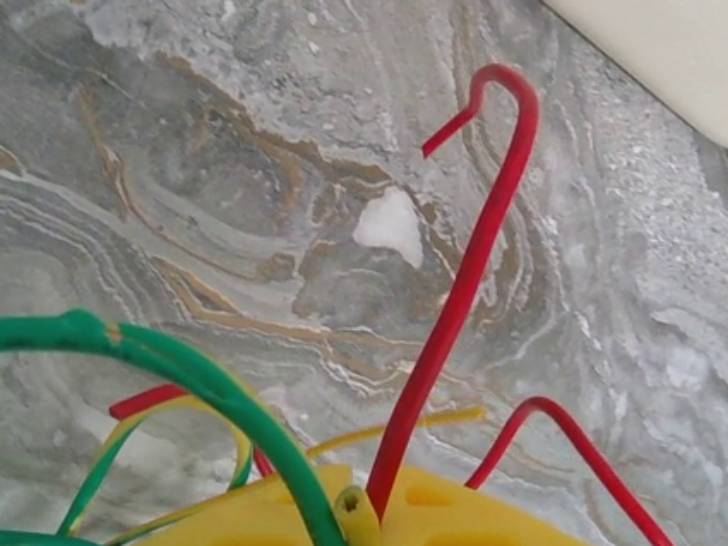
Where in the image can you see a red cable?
(480, 269)

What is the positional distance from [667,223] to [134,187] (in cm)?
17.9

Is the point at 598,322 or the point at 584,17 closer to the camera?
the point at 584,17

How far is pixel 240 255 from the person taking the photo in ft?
0.489

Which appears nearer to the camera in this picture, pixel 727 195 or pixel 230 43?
pixel 230 43

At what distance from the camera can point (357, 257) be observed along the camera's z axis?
0.542 ft

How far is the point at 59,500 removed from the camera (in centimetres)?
12.9

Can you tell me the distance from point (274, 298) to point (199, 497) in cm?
4.6

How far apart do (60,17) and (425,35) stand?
0.297 ft

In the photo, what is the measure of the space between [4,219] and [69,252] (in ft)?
0.043

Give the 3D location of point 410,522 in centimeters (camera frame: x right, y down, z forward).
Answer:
(0.5, 2.7, 7.4)

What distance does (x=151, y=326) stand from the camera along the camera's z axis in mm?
139

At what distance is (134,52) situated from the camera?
0.446 ft

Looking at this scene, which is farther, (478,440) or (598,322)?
(598,322)

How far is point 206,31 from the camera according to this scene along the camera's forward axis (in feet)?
0.473

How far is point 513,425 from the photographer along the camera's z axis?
0.193 metres

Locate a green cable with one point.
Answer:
(136, 346)

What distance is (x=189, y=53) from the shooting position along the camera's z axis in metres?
0.142

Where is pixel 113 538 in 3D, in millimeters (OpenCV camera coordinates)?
(-50, 53, 135)
